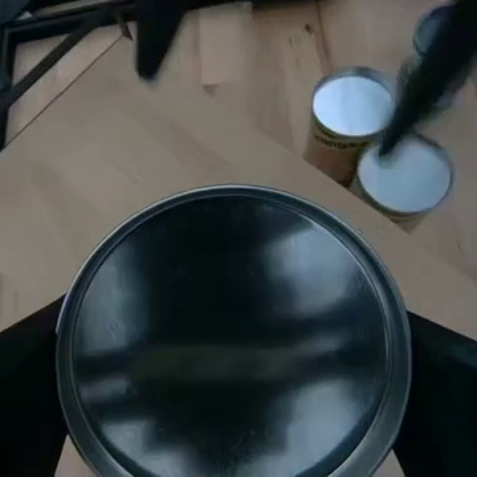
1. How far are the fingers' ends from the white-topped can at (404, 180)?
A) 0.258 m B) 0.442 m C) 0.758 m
A
